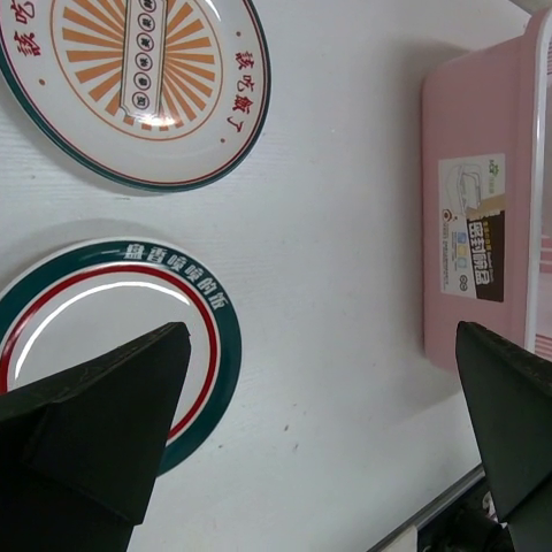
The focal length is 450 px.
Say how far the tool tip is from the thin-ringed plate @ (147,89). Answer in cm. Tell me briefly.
Something like 24.5 centimeters.
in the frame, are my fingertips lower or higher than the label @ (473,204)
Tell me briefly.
In the frame, the fingertips appear lower than the label @ (473,204).
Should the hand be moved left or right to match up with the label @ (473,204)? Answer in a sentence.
Pretty sure it's right.
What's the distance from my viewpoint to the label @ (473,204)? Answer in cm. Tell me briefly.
46.9 centimeters from the camera.
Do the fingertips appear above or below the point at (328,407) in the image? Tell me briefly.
In the image, the fingertips are above the point at (328,407).
